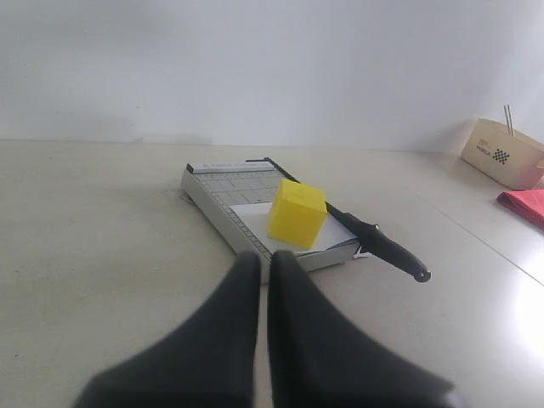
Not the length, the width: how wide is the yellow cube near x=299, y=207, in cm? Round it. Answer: 7
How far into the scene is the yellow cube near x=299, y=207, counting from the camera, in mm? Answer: 510
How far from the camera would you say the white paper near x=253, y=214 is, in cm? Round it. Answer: 56
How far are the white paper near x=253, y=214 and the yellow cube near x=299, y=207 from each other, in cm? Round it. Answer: 8
